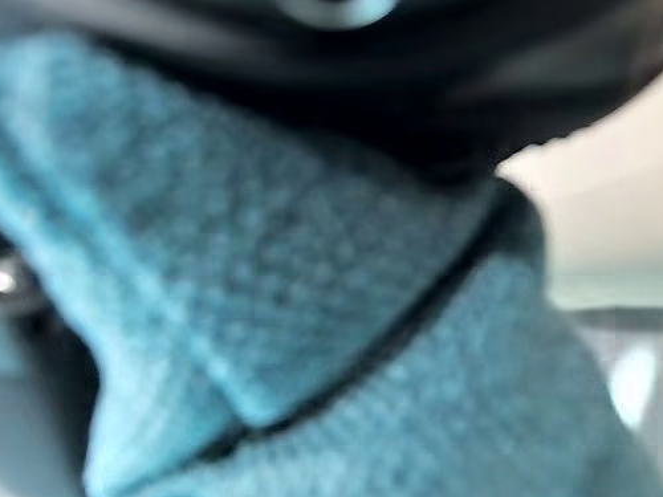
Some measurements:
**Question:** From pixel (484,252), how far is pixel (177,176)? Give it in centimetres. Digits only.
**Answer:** 4.8

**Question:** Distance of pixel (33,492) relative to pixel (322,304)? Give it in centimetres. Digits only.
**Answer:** 7.3

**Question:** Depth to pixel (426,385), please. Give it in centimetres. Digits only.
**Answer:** 6.0

